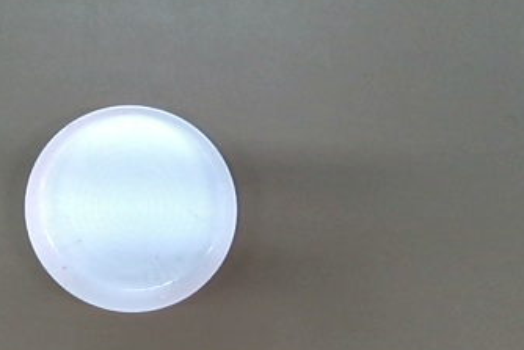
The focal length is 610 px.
Verify: width of the pink plate at (129, 207) > 0.38 meters?
no
camera to the pink plate at (129, 207) distance pls
approximately 0.541 meters
